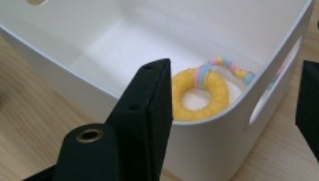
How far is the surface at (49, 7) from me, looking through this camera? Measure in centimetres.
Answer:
34.1 cm
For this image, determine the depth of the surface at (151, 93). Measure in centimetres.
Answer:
8.4 cm
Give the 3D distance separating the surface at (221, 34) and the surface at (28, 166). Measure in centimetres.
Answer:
24.9 cm
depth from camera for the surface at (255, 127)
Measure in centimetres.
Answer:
23.3 cm
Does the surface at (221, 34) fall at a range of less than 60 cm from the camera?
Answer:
yes
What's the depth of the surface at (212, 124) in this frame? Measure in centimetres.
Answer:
15.5 cm
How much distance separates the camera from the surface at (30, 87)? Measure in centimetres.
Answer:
39.3 cm
